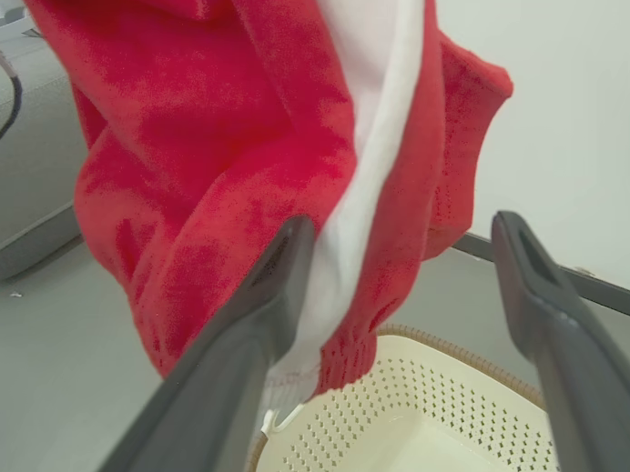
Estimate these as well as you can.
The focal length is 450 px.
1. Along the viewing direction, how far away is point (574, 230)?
0.534 m
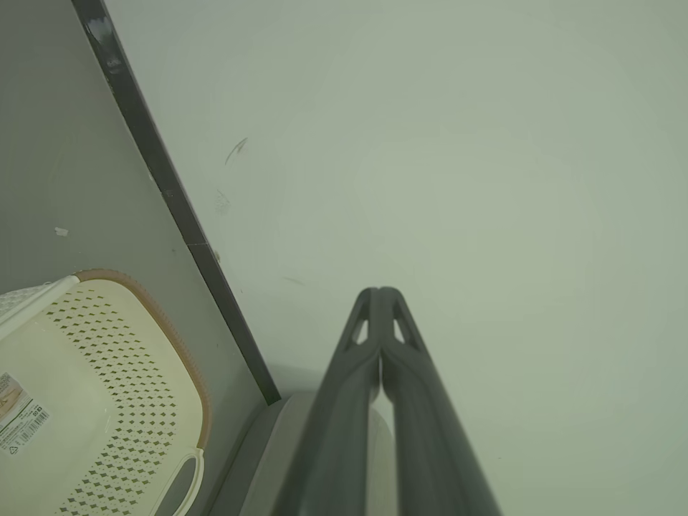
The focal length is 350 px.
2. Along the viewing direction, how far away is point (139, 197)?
0.573 m
